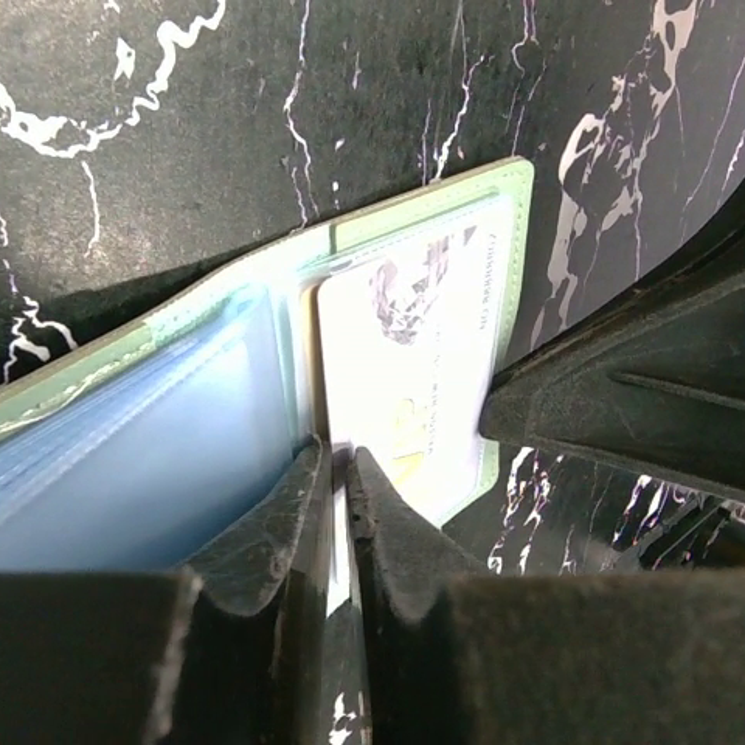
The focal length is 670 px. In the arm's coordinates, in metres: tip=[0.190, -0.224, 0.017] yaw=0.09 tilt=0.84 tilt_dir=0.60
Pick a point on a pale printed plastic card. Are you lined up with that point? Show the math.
Pale printed plastic card: at (405, 357)
Where the gripper would land if it went straight down: (335, 458)
Gap right in the picture ≈ 0.022 m
Gap up in the picture ≈ 0.018 m
Picture right, in the arm's axes = (cos(yaw), sin(yaw)) = (cos(0.09), sin(0.09)) = (0.996, 0.090)
Picture up, in the arm's axes = (-sin(yaw), cos(yaw)) = (-0.090, 0.996)
Move = gap right × picture right + gap up × picture up = 0.022 × (0.996, 0.090) + 0.018 × (-0.090, 0.996) = (0.020, 0.020) m
Target = tip + move = (0.190, -0.224) + (0.020, 0.020) = (0.210, -0.204) m
Length of the move = √(0.020² + 0.020²) = 0.028 m
Lined up (within 0.02 m)? 0.028 ≥ 0.02, so no
